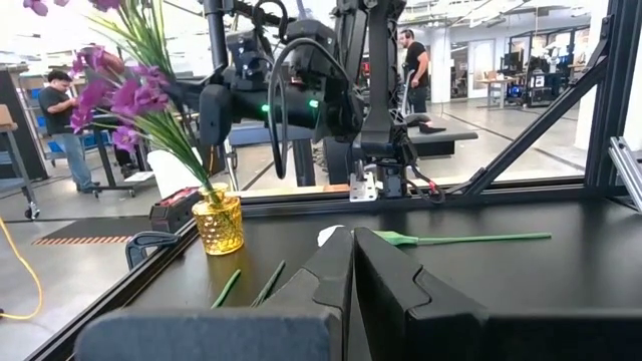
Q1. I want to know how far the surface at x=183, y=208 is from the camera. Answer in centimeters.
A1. Approximately 228 centimeters.

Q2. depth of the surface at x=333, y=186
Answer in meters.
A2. Approximately 0.76 meters.

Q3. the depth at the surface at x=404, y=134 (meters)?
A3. Approximately 0.58 meters.

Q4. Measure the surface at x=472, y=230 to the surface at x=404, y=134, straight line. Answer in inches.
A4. Approximately 8 inches.

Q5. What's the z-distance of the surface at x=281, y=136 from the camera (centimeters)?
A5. Approximately 44 centimeters.

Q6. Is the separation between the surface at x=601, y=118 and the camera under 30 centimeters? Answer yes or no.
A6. No.

